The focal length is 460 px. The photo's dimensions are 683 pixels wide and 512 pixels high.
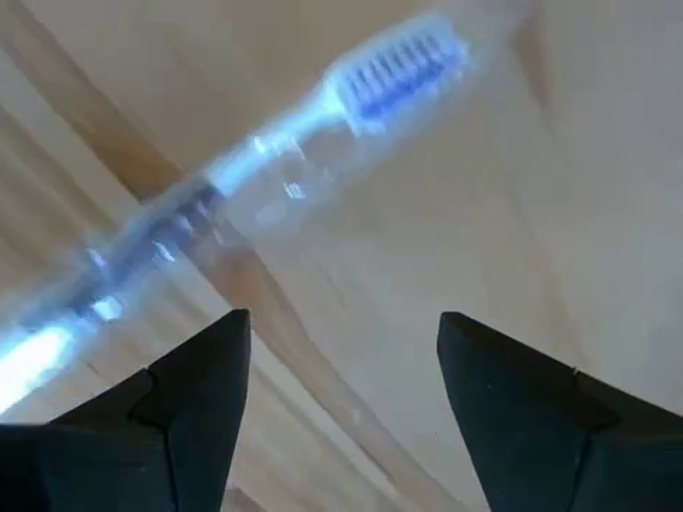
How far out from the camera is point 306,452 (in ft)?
0.52

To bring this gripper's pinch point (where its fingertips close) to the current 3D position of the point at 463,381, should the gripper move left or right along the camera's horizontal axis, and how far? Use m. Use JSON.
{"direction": "right", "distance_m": 0.024}

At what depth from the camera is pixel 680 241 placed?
15.8 cm

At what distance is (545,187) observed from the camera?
5.48 inches

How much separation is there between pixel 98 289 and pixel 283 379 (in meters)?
0.06

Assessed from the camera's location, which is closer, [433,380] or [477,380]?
[477,380]

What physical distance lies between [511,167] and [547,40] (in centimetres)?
3.3

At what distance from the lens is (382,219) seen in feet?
0.43

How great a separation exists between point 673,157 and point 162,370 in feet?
0.51

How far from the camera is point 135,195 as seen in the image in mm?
114

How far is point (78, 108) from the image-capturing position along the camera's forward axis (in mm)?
103

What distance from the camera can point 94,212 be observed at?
0.11 metres

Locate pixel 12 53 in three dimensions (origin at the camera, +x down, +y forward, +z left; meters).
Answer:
(-0.045, 0.096, 0.073)

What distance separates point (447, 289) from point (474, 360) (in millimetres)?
57

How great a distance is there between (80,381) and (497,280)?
0.13m

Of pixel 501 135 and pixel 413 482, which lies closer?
pixel 501 135

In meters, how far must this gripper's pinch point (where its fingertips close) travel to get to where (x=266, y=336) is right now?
0.04

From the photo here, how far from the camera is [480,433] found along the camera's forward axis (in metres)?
0.09

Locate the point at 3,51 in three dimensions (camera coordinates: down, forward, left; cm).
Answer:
(-4.5, 9.5, 7.5)

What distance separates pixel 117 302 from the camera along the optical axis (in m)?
0.12

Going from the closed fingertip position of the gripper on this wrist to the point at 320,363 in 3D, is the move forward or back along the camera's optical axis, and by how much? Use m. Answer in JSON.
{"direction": "forward", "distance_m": 0.036}

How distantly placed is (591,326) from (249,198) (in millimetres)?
124

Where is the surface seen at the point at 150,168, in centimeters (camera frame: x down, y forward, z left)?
(-2.2, 11.2, 4.8)

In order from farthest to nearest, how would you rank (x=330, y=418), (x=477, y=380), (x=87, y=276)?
(x=330, y=418)
(x=87, y=276)
(x=477, y=380)

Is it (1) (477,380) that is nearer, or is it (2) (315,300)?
(1) (477,380)

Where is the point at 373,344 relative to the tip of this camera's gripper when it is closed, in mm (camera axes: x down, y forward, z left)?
(8, 38, -9)

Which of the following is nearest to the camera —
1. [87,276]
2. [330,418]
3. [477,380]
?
[477,380]
